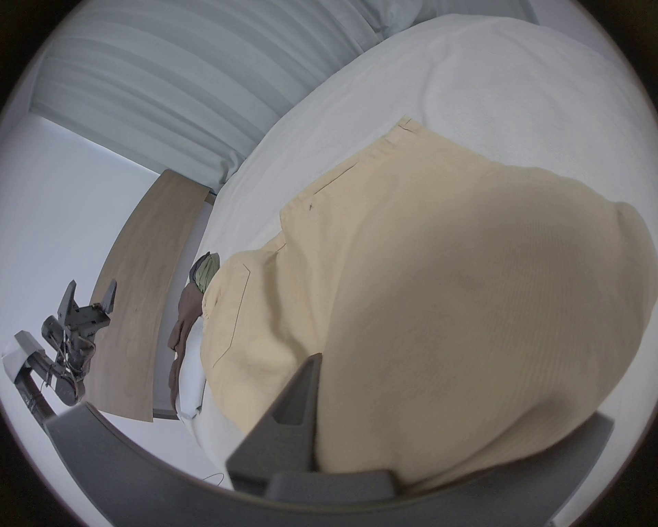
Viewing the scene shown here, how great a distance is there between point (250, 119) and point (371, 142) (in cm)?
108.4

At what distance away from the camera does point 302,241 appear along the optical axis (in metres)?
0.199

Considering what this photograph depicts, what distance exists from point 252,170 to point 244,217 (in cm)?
36.3

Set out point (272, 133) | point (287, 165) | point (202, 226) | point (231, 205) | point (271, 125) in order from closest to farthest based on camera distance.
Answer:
point (287, 165), point (231, 205), point (272, 133), point (271, 125), point (202, 226)

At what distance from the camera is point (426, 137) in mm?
146

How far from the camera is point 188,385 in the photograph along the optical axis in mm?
301

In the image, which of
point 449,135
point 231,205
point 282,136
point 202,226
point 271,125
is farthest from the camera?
point 202,226

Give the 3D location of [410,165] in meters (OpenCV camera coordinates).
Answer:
(0.077, -0.092, 0.144)

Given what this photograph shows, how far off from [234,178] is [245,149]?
0.242 metres

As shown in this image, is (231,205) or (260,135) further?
(260,135)

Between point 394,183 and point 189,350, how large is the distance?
0.534 metres

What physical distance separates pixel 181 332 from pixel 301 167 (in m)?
0.552

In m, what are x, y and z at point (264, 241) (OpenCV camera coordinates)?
(-0.115, -0.041, 0.306)

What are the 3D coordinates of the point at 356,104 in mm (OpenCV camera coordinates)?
(57, -324, 285)

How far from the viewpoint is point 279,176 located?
0.385 meters

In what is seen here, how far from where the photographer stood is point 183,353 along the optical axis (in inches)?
14.42

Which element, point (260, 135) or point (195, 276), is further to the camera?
point (260, 135)

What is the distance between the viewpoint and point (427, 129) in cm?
14.8

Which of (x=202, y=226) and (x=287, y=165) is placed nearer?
(x=287, y=165)

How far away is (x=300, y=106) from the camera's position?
0.674 m

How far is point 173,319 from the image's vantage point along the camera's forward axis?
703 mm

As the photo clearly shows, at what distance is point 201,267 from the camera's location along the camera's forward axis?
47.2 centimetres
